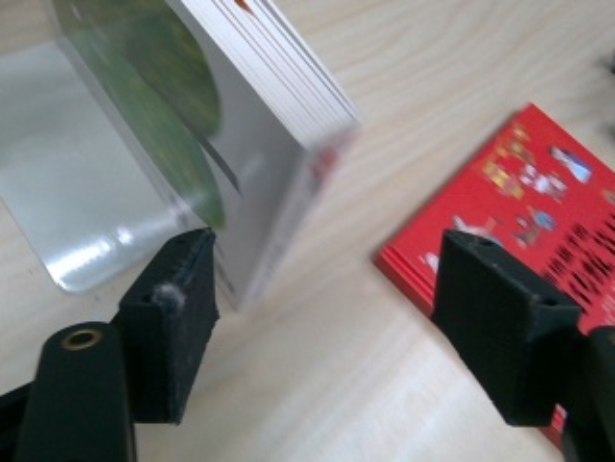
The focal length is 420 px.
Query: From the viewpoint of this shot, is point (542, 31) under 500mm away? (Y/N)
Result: Y
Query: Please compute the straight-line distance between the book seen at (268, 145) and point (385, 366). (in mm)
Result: about 142mm
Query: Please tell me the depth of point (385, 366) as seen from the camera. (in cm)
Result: about 19.6cm
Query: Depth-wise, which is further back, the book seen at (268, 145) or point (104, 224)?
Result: point (104, 224)
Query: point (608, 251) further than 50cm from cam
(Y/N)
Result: N
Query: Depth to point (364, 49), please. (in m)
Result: about 0.287m
